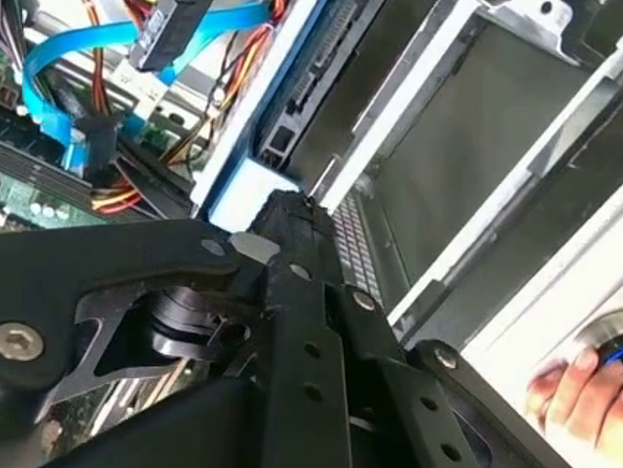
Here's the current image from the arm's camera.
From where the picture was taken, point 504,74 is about 0.26m away.
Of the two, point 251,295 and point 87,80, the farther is point 87,80.
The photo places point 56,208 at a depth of 0.34m.
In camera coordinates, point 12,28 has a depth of 0.23m.
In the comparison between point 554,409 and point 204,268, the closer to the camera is point 204,268.
